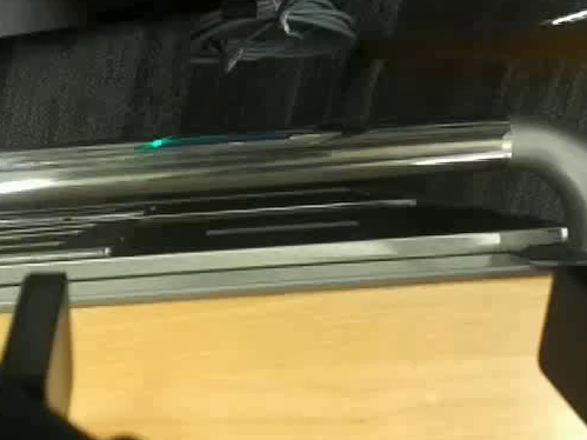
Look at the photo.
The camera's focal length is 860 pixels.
From the camera, point x=399, y=359 is more distant than point x=22, y=362 by 245 millimetres.
The scene depth at point x=91, y=66 is 1175 millimetres.
Point x=28, y=46 is at a depth of 1169 millimetres.
The range from the camera to point x=93, y=324 is 354 millimetres.
The camera sees point x=46, y=70 at a depth of 1172 millimetres.
Measured from the camera, point x=445, y=18 is 1270 millimetres away.
